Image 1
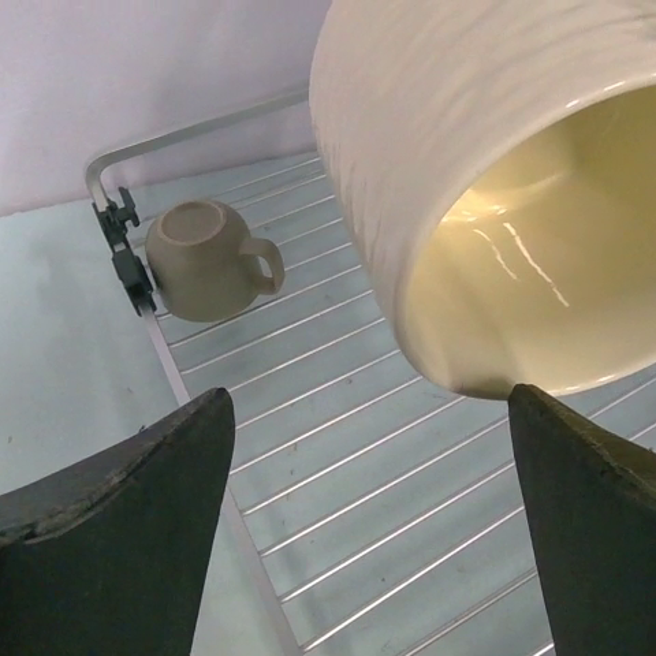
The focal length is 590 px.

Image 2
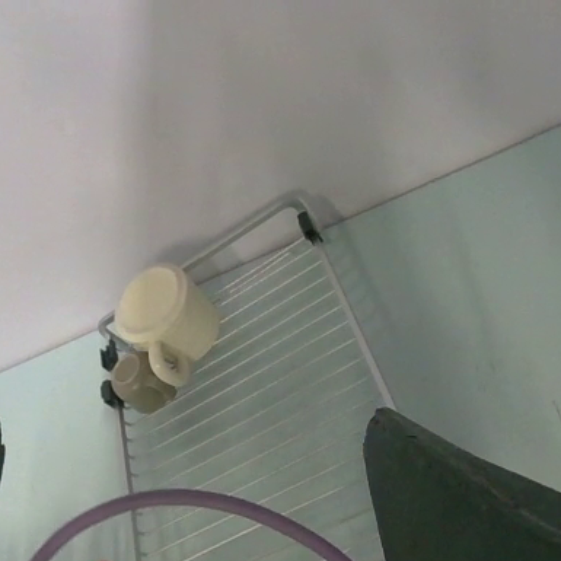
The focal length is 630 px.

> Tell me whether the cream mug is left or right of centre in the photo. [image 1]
right
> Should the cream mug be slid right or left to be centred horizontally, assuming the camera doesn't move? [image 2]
right
